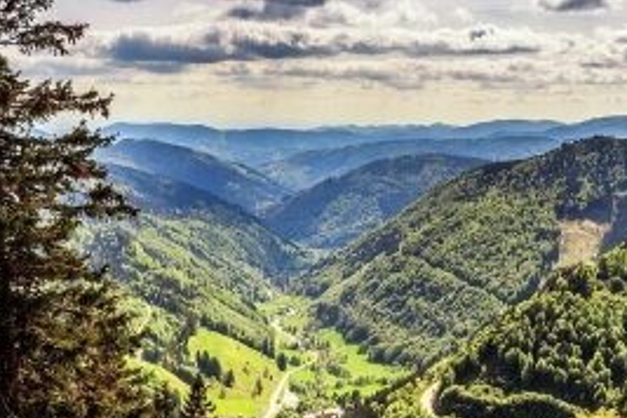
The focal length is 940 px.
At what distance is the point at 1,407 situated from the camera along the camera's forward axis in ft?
79.9

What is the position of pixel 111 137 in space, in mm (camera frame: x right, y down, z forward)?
(-5507, -1938, 26014)

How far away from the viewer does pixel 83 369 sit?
88.1ft

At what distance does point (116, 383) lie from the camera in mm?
30829

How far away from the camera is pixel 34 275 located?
25.1 m

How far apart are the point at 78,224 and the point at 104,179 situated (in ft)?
4.74

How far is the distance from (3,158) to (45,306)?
4.03 m

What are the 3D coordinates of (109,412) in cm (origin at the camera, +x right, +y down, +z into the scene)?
(-592, 590, 2730)

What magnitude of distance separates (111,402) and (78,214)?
223 inches

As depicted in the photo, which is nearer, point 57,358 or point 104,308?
point 57,358

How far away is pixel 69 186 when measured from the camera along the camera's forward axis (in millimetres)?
25644

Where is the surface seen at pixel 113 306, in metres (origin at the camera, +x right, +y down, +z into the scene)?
(-6.73, 3.31, 31.95)

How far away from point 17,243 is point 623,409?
1969 inches

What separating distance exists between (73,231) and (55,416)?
5.05m

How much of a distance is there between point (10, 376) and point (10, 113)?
6777 mm

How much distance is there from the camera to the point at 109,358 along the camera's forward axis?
30148 mm

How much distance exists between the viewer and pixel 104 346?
29.7m

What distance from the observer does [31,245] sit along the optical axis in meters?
24.9

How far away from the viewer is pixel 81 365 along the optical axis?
2689 centimetres
